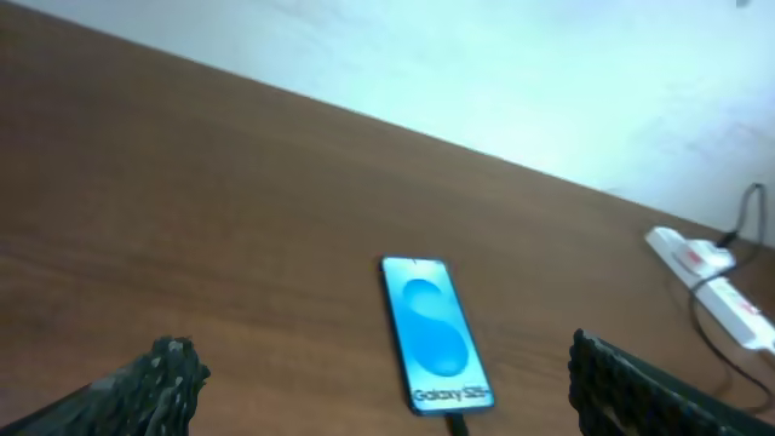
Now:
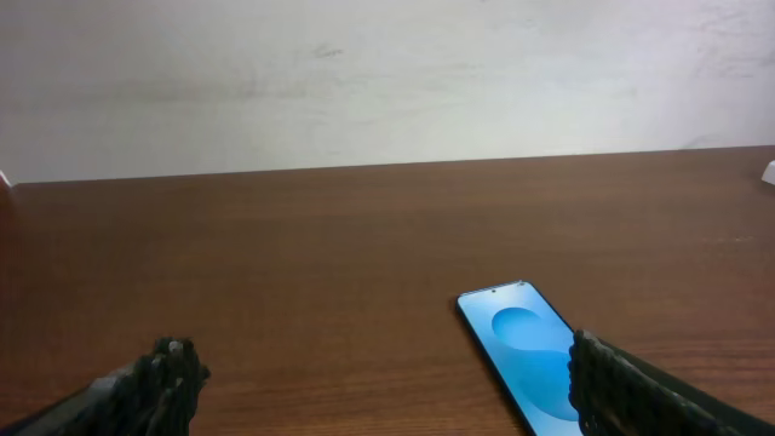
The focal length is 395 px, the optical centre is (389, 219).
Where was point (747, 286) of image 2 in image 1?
[597, 316]
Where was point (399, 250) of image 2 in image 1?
[345, 199]
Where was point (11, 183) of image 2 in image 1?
out of view
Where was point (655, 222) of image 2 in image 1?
[557, 246]
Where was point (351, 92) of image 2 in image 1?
[348, 32]
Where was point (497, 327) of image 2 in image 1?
[406, 292]
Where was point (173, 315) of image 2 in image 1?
[118, 193]
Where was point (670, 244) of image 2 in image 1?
[560, 267]
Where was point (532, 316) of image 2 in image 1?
[436, 291]
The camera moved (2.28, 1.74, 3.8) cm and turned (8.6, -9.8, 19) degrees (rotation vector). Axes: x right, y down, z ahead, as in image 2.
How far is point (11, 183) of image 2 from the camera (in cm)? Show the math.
Same point in image 1: out of view, so can't triangulate
Estimated depth: about 60.6 cm
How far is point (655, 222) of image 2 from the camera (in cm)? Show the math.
Same point in image 1: (557, 246)
Lens distortion: small
Without the rotation = (557, 246) rotated by (-8.6, 9.8, -19) degrees = (655, 236)
Disparity in y = 236 - 222 = 14 px
Pixels from centre = 236 - 219 = 17 px
Depth = (focal length * move down - pixels from centre * move ahead) / disparity = (395 * 1.74 - 17 * 3.8) / 14 = (687.3 - 64.6) / 14 = 622.7 / 14 = 44.5 cm
